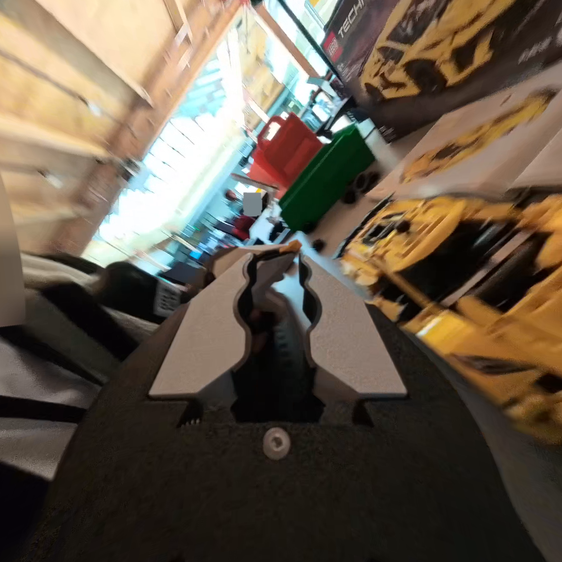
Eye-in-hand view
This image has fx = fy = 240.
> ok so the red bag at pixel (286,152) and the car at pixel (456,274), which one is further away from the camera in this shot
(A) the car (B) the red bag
B
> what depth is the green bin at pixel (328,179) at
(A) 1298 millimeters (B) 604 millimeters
B
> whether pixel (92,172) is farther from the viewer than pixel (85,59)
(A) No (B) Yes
B
